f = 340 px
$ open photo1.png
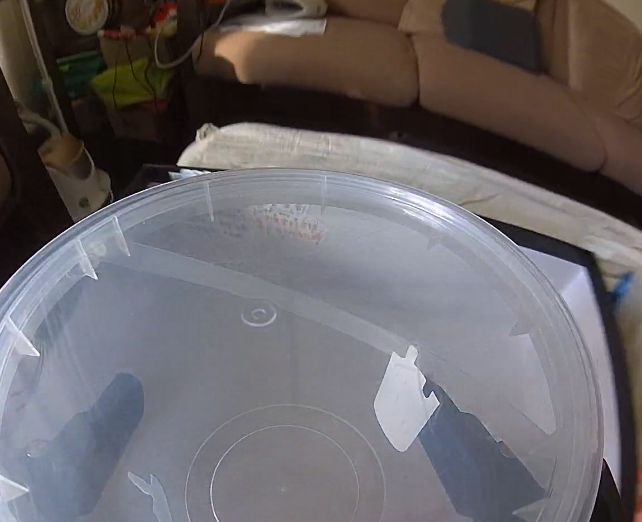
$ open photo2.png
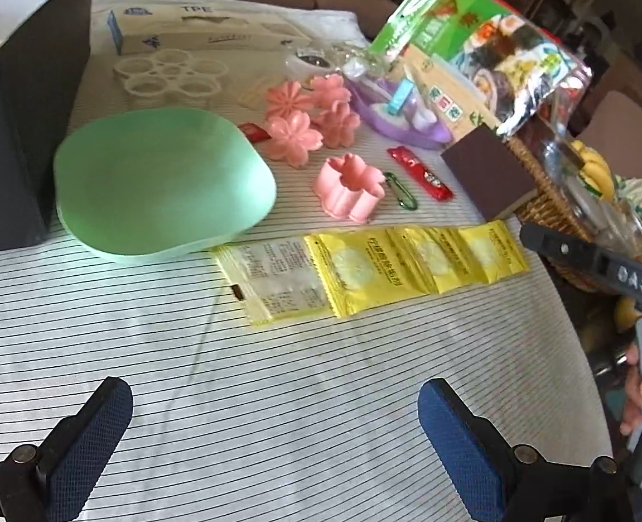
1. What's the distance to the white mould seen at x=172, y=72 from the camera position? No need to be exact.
11 inches
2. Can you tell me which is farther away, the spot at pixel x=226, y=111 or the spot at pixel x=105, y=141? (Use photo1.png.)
the spot at pixel x=105, y=141
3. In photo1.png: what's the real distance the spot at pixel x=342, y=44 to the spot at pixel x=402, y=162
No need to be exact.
23 inches
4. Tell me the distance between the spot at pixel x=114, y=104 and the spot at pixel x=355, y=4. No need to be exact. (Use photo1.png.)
38 inches
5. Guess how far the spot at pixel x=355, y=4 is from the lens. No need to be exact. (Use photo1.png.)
41 inches
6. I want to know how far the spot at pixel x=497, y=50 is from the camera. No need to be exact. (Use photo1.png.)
35 inches
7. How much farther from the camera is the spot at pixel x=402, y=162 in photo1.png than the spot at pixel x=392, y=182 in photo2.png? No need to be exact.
4 inches
